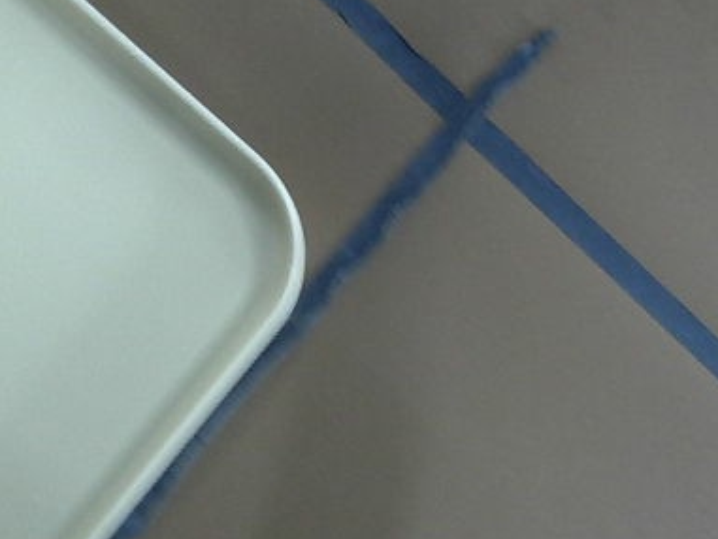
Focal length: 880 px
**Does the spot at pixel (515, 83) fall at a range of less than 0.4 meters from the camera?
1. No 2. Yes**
2. Yes

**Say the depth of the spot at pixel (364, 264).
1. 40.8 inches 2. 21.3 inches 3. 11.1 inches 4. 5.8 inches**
3. 11.1 inches

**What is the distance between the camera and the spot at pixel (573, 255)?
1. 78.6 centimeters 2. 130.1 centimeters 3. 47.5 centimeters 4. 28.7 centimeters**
4. 28.7 centimeters

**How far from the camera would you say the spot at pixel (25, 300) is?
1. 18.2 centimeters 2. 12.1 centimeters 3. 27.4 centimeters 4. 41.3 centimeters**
3. 27.4 centimeters

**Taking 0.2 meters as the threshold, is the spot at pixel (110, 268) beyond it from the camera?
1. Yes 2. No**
1. Yes

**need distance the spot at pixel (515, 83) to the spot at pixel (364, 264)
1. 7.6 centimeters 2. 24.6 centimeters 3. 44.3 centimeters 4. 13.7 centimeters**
1. 7.6 centimeters

